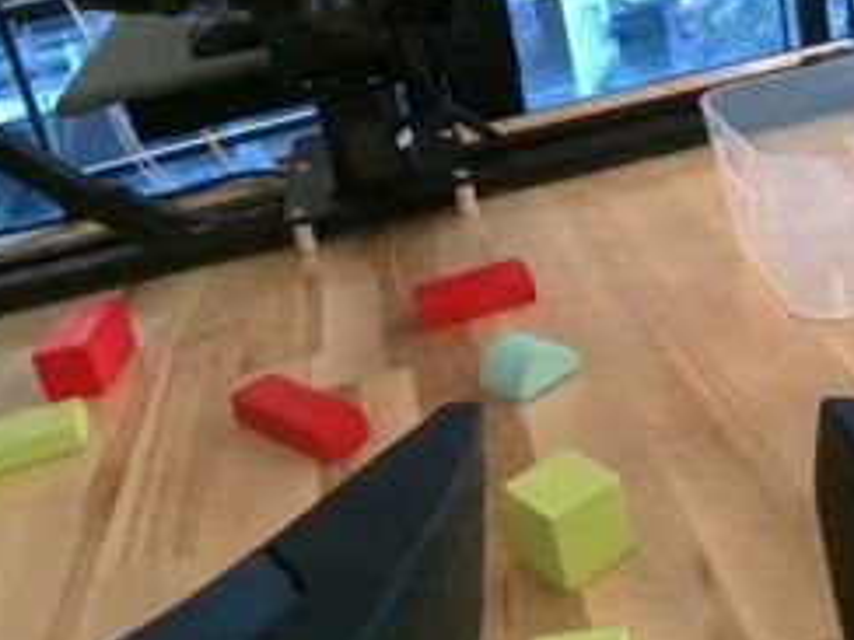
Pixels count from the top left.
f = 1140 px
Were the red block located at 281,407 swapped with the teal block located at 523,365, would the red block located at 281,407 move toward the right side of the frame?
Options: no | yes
yes
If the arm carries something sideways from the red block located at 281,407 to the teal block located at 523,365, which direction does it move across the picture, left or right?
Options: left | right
right
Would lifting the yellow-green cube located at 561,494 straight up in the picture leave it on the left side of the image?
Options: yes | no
no
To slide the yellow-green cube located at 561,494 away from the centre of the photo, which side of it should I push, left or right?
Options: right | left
left
